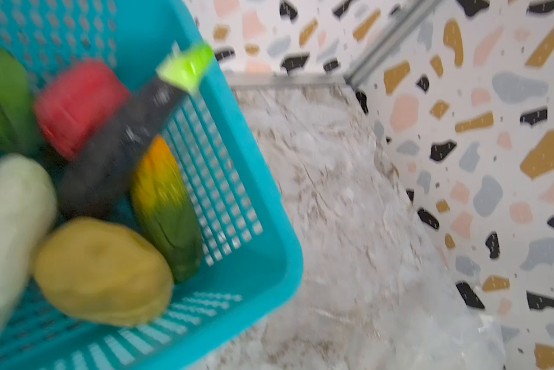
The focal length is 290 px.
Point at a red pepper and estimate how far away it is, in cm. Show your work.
Position in the image: (75, 104)
Opposite edges: (45, 138), (110, 68)
Apparent size = sqrt((110 - 45)^2 + (138 - 68)^2) = 96 px
True size: about 6.9 cm
Distance from the camera = focal length * true size / apparent size = 290 * 6.9 / 96 = 20.8 cm
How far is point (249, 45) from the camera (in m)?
0.395
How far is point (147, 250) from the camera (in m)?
0.212
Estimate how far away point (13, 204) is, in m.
0.184
